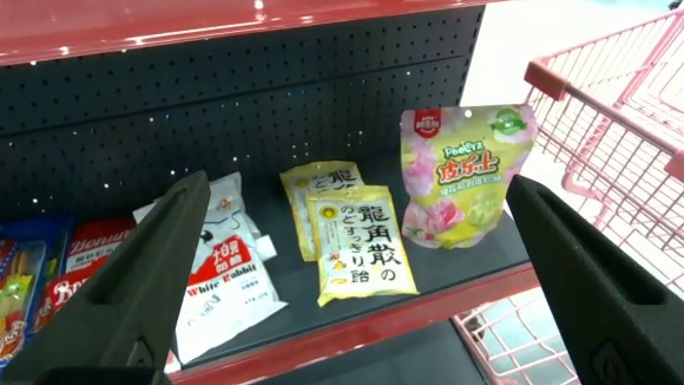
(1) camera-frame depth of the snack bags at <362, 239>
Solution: Roughly 53.7 cm from the viewpoint.
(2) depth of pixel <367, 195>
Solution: Roughly 59.8 cm from the viewpoint.
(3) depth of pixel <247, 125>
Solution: Roughly 57.9 cm from the viewpoint.
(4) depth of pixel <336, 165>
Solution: Roughly 65.9 cm from the viewpoint.
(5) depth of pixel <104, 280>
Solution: Roughly 8.2 cm from the viewpoint.
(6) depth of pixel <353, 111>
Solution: Roughly 62.8 cm from the viewpoint.
